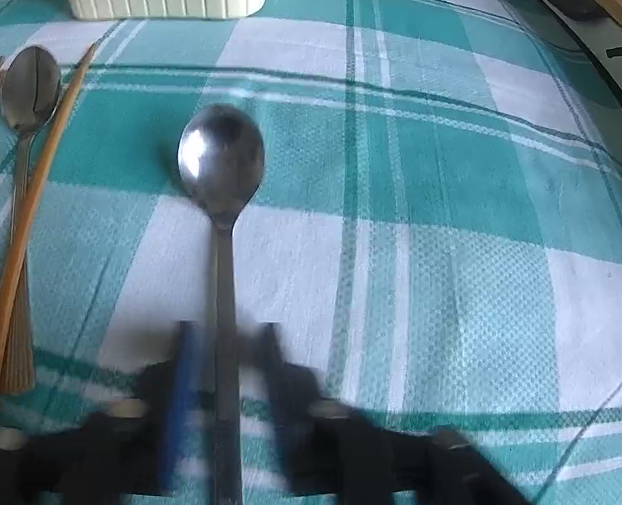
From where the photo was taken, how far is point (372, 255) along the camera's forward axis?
6.10 inches

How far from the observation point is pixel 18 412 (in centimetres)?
10.0

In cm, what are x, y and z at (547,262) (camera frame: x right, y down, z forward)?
(11.5, 0.7, 16.5)

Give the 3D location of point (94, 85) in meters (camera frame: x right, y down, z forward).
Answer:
(-0.124, -0.099, 0.192)

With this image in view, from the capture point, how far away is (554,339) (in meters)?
0.145

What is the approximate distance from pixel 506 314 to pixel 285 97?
15.2cm

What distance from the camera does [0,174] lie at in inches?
5.90

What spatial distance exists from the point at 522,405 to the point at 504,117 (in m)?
0.170

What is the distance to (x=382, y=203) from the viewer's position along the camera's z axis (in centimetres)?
16.9

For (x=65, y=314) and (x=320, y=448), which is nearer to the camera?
(x=320, y=448)

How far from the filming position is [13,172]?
0.152 meters

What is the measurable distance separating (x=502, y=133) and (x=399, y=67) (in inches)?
3.06

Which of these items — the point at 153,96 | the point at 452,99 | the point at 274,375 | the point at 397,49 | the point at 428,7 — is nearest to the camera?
the point at 274,375

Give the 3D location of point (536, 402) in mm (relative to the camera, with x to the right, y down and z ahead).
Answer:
(93, 59, 130)

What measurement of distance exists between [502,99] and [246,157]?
7.29 inches

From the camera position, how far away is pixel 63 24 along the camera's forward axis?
9.18 inches

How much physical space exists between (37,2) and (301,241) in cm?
36.5

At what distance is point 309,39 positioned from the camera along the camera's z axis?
23.7 cm

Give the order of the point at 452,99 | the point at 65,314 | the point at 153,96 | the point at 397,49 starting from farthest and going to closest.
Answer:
the point at 397,49 → the point at 452,99 → the point at 153,96 → the point at 65,314

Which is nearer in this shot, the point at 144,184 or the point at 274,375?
the point at 274,375

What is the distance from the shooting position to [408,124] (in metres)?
0.200

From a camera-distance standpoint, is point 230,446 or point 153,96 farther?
point 153,96

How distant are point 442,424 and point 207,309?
0.306 feet
